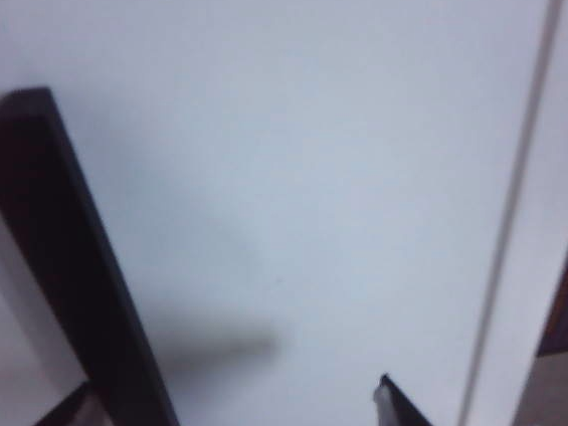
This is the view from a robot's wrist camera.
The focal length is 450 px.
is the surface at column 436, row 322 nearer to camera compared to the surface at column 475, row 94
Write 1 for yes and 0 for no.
0

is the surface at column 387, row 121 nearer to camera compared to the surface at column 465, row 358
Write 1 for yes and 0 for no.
1

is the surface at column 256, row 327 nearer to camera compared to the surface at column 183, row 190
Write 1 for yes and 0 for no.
0

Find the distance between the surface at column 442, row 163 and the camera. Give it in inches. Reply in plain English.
The surface at column 442, row 163 lies at roughly 4.3in from the camera.

